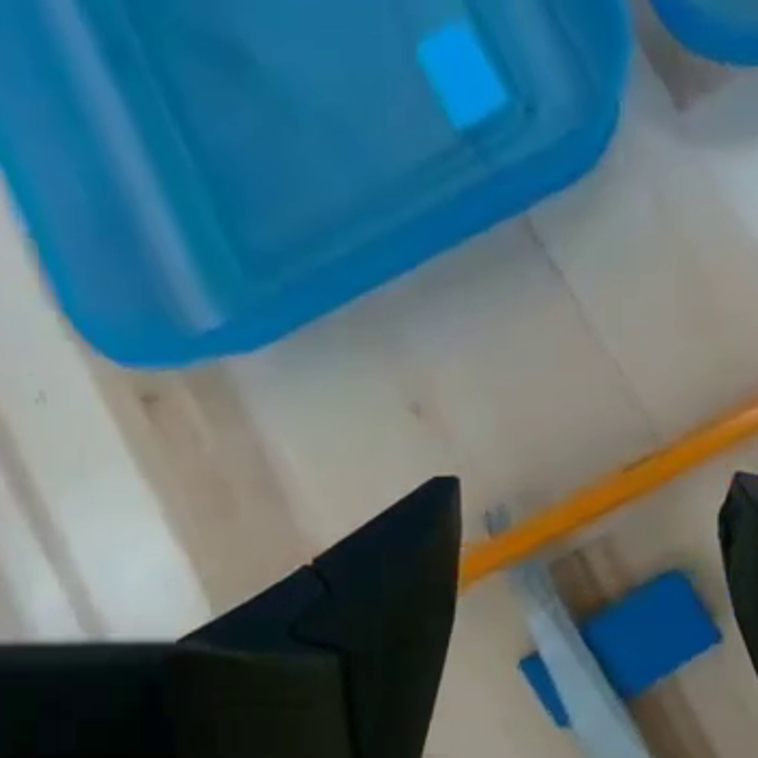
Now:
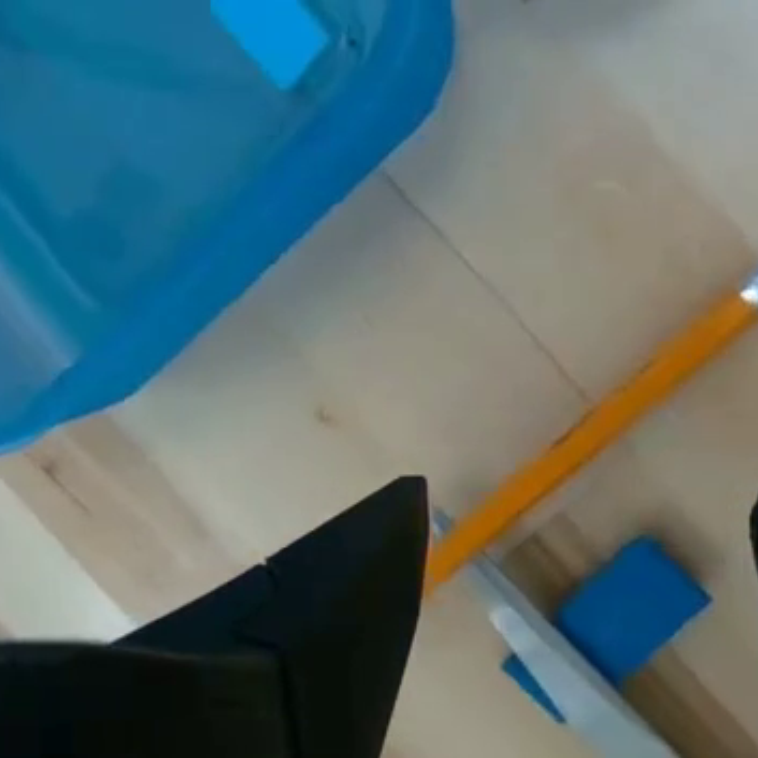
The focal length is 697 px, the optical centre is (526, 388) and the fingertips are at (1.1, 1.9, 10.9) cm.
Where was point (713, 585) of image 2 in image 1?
[726, 628]
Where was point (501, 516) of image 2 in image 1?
[553, 527]
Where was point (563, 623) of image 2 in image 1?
[588, 637]
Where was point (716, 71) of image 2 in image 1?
out of view
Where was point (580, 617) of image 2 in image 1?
[604, 633]
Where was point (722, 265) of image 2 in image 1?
out of view
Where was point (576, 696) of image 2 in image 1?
[586, 705]
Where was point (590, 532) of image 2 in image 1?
[629, 558]
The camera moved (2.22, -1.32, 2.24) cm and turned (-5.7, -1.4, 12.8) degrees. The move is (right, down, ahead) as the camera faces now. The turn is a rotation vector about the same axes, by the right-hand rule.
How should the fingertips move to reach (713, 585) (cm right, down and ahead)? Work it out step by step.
Match in image 1: (726, 628)
Lens distortion: small
With the camera's turn undone = (726, 628) rotated by (5.7, 1.4, -12.8) degrees = (779, 504)
Shift in y = 504 - 585 = -81 px
Pixels from centre = 504 - 388 = 116 px
Depth = (focal length * move down - pixels from centre * move ahead) / shift = (697 * (-1.32) - 116 * 2.24) / (-81) = (-920.04 - 259.84) / (-81) = -1179.88 / (-81) = 14.6 cm
Right of the camera = (x - centre x) * depth / focal length = (713 - 526) * 14.6 / 697 = 3.9 cm
Down from the camera = (y - centre y) * depth / focal length = (585 - 388) * 14.6 / 697 = 4.1 cm
From the fingertips = (right, down, depth) - fingertips = (3.9, 4.1, 14.6) - (1.1, 1.9, 10.9) = (2.8, 2.2, 3.7) cm
Between the fingers? no
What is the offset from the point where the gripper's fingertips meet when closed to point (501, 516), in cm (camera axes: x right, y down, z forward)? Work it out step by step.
Match in image 1: (553, 527)
Lens distortion: small
With the camera's turn undone = (553, 527) rotated by (5.7, 1.4, -12.8) degrees = (592, 446)
Shift in x = 592 - 501 = 91 px
Pixels from centre = 592 - 526 = 66 px
Depth = (focal length * move right - pixels from centre * move ahead) / shift = (697 * 2.22 - 66 * 2.24) / 91 = (1547.34 - 147.84) / 91 = 1399.5 / 91 = 15.4 cm
Right of the camera = (x - centre x) * depth / focal length = (501 - 526) * 15.4 / 697 = -0.6 cm
Down from the camera = (y - centre y) * depth / focal length = (516 - 388) * 15.4 / 697 = 2.8 cm
From the fingertips = (right, down, depth) - fingertips = (-0.6, 2.8, 15.4) - (1.1, 1.9, 10.9) = (-1.7, 0.9, 4.5) cm
Between the fingers? no
